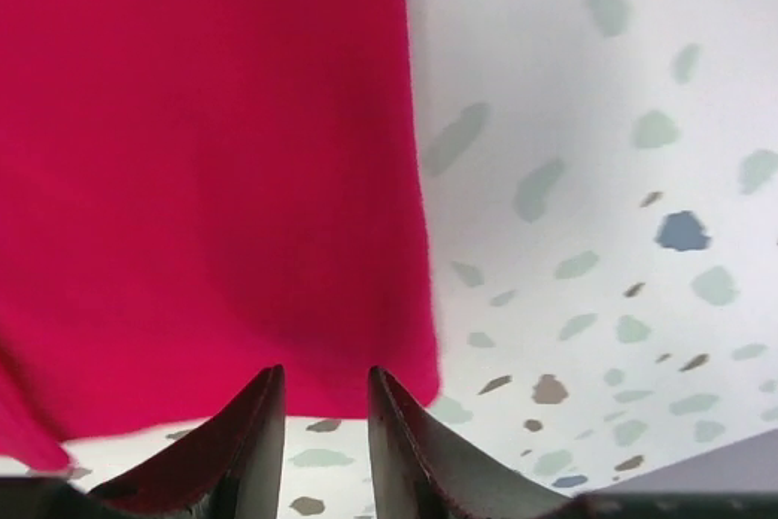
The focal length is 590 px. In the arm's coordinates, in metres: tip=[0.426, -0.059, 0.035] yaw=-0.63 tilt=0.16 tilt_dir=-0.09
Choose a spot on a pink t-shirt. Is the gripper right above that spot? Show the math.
Pink t-shirt: at (130, 191)
Spot straight below the gripper: (316, 330)
Error right in the picture ≈ -0.039 m
Error up in the picture ≈ 0.045 m
Picture right, in the arm's axes = (cos(yaw), sin(yaw)) = (cos(-0.63), sin(-0.63)) = (0.808, -0.589)
Picture up, in the arm's axes = (-sin(yaw), cos(yaw)) = (0.589, 0.808)
Move = error right × picture right + error up × picture up = -0.039 × (0.808, -0.589) + 0.045 × (0.589, 0.808) = (-0.005, 0.059) m
Goal = tip + move = (0.426, -0.059) + (-0.005, 0.059) = (0.421, 0.000) m
Length of the move = √((-0.005)² + 0.059²) = 0.059 m
Lined up (within 0.02 m)? 0.059 ≥ 0.02, so no
